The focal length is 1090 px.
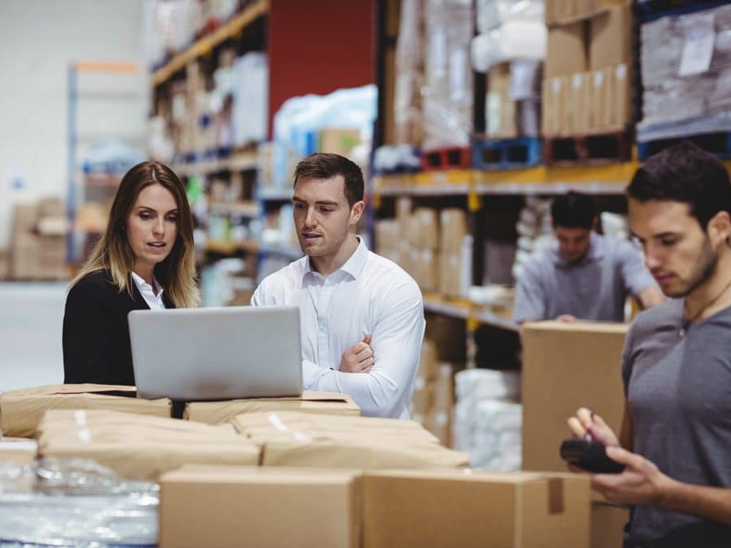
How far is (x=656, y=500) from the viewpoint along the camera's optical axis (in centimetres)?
228

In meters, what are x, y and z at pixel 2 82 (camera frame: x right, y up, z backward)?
(-7.25, 3.83, -22.01)

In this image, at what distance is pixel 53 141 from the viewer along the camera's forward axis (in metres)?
22.3

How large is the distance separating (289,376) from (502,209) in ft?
15.8

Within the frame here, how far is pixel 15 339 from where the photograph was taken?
42.8 feet

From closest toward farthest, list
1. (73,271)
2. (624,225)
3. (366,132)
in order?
(624,225)
(366,132)
(73,271)

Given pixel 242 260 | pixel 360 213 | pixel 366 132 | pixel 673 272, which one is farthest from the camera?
pixel 242 260

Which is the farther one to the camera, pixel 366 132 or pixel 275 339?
pixel 366 132

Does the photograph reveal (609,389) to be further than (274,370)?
Yes

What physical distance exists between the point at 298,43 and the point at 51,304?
8.43 m

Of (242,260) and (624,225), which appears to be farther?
(242,260)

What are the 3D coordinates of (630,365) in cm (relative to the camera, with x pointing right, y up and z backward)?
(65, -22, -265)

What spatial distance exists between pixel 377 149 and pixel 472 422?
2.54 metres

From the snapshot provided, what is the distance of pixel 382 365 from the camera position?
338 cm

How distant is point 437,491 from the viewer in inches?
76.9

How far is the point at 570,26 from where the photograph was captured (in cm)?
563

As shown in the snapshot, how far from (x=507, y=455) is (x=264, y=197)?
5342 millimetres

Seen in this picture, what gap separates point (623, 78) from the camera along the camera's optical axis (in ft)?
16.8

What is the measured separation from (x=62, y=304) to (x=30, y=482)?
15696 millimetres

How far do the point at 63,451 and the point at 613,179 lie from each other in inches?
146

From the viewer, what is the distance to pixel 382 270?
11.8ft

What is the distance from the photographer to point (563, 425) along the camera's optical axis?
4920 millimetres

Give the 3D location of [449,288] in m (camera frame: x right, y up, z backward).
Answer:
(0.54, -0.09, -7.09)
